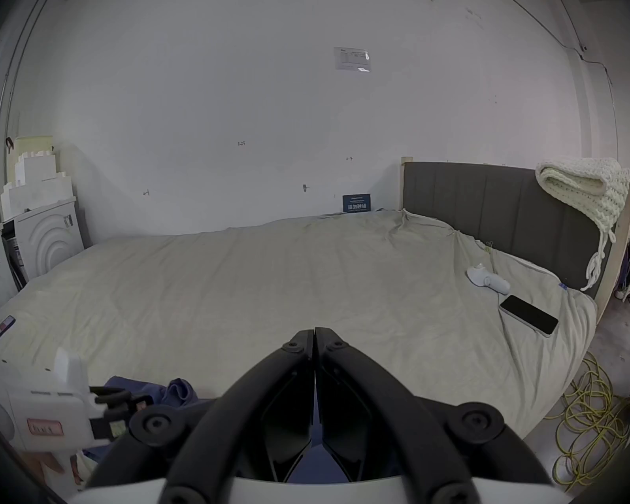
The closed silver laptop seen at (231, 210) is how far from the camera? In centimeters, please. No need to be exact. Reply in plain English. I can't tell, because I don't see any closed silver laptop.
Quick one: depth of pixel (132, 197)? In centimeters, please. No need to be exact. Reply in plain English. In this image, the depth of pixel (132, 197) is roughly 108 cm.
Find a grey headboard and give the pixel. (494, 199)
Which is the closer of the two, pixel (423, 63) or pixel (159, 74)? Reply in plain English. Looking at pixel (423, 63) and pixel (159, 74), what sits nearer the lens is pixel (159, 74).
